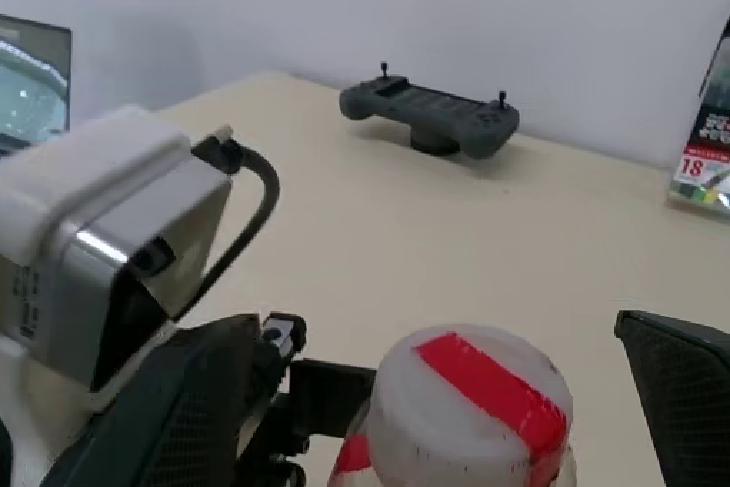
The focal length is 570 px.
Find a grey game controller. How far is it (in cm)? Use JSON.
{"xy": [449, 122], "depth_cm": 59.3}
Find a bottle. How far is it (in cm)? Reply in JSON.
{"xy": [455, 477], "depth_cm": 8.8}
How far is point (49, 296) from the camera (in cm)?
9.8
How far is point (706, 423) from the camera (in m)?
0.08
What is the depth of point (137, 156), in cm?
10.7
